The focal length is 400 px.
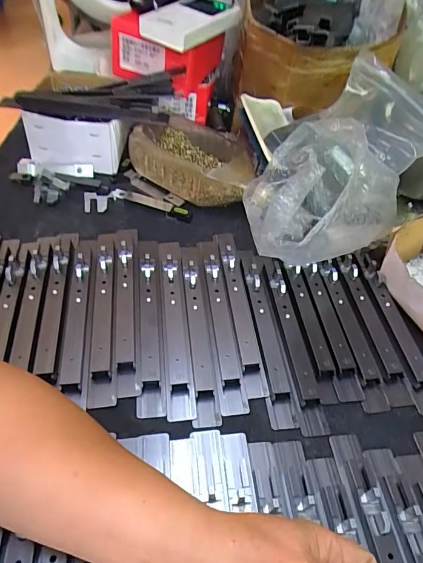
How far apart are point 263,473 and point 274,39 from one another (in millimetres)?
499

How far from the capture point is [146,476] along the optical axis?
246 mm

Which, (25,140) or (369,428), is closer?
(369,428)

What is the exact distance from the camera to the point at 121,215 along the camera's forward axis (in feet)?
1.670

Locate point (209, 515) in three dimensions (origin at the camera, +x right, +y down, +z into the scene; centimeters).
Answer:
(-0.1, 13.7, 23.2)

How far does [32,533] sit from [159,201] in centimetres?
39.1

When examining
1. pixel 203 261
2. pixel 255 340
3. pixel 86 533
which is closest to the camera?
pixel 86 533

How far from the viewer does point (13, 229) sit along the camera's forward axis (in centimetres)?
47.9

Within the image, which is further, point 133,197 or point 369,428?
point 133,197

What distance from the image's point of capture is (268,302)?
424mm

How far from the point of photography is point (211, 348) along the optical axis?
0.378 metres

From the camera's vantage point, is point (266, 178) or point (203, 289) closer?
point (203, 289)

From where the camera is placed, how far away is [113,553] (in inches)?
8.88

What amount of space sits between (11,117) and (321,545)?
241.7cm

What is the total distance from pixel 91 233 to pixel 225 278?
174 millimetres

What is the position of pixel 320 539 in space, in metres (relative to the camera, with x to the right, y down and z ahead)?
(0.064, 0.152, 0.234)

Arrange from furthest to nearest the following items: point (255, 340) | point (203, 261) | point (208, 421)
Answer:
point (203, 261)
point (255, 340)
point (208, 421)

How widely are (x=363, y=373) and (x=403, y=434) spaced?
0.061 meters

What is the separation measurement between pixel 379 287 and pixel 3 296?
0.400 metres

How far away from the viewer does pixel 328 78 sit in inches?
21.50

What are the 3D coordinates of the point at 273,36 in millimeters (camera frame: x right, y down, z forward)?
(78, -309, 498)

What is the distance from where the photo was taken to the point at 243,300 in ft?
1.394

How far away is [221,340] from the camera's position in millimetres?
386
